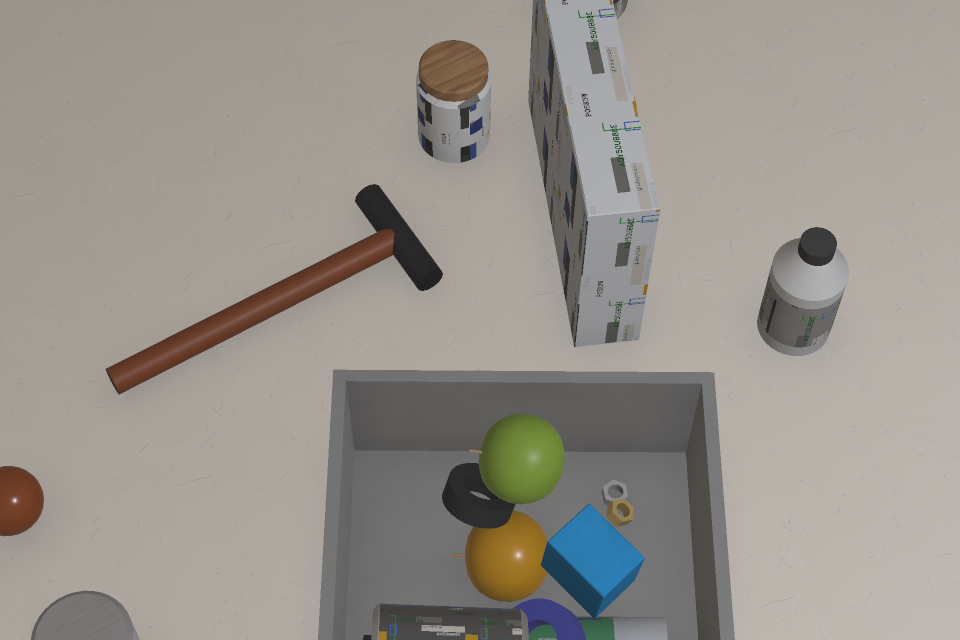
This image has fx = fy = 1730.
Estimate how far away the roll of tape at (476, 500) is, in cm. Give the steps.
Real size ≈ 5.7 cm
Opposite edges: (450, 472), (499, 526)
Size in the image = √((499 − 450)² + (526 − 472)²) = 73 px
Depth = focal length × real size ÷ size in the image = 1730 × 5.7 ÷ 73 = 135.1 cm
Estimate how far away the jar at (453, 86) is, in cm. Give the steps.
Real size ≈ 11.5 cm
Opposite edges: (453, 40), (453, 162)
Size in the image = 162 − 40 = 122 px
Depth = focal length × real size ÷ size in the image = 1730 × 11.5 ÷ 122 = 163.1 cm
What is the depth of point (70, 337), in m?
1.517
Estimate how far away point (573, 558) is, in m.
1.285
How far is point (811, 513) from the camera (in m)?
1.432
